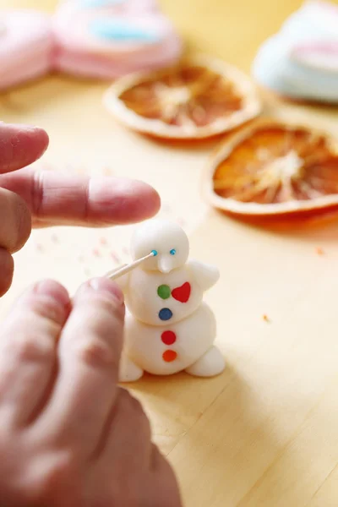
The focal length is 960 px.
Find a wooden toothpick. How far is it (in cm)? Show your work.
Position in the image: (128, 267)
Endpoints: (107, 277), (156, 253)
Apparent span = √((156 − 107)² + (277 − 253)²) = 55 px
Real span ≈ 1.6 cm
Depth = focal length × real span / apparent span = 960 × 1.6 / 55 = 27.9 cm
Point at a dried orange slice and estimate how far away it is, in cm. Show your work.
Position in the image: (185, 100)
Endpoints: (106, 104), (256, 95)
Apparent span = √((256 − 106)² + (104 − 95)²) = 150 px
Real span ≈ 7.0 cm
Depth = focal length × real span / apparent span = 960 × 7.0 / 150 = 44.8 cm
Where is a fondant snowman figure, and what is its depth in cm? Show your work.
Position in the image: (168, 308)
Endpoints: (158, 220), (173, 372)
Apparent span = √((173 − 158)² + (372 − 220)²) = 153 px
Real span ≈ 4.8 cm
Depth = focal length × real span / apparent span = 960 × 4.8 / 153 = 30.1 cm
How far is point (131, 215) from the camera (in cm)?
31.4
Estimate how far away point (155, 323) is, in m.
0.300
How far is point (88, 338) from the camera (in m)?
0.246
